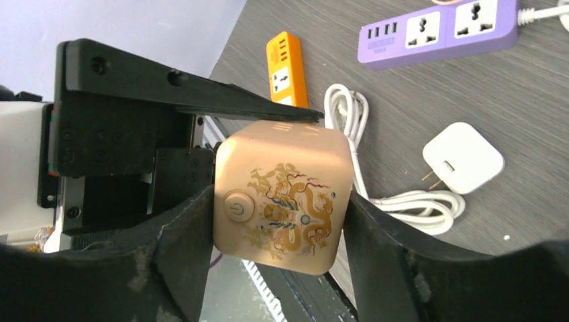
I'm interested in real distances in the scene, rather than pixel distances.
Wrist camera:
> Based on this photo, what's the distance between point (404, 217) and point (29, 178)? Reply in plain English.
Measured point to point, point (404, 217) and point (29, 178) are 31.6 centimeters apart.
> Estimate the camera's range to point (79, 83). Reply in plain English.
Measured from the camera, point (79, 83) is 11.9 centimeters away.
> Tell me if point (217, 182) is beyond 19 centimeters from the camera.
nope
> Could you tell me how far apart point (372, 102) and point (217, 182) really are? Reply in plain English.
Measured in 3D, the distance from point (372, 102) to point (217, 182) is 31.0 centimeters.
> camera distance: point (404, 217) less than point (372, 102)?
yep
